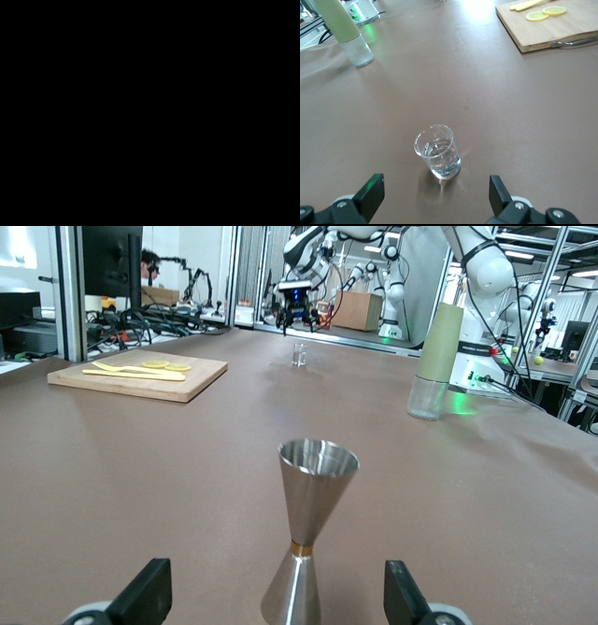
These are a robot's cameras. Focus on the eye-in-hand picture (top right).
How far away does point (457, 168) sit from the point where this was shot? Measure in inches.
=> 9in.
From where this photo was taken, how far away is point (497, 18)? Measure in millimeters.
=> 593mm.
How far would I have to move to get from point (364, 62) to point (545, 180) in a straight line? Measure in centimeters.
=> 58cm.
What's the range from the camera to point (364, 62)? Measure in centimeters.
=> 57cm.
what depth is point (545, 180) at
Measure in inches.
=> 8in.
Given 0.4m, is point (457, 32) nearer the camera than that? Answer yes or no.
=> No.
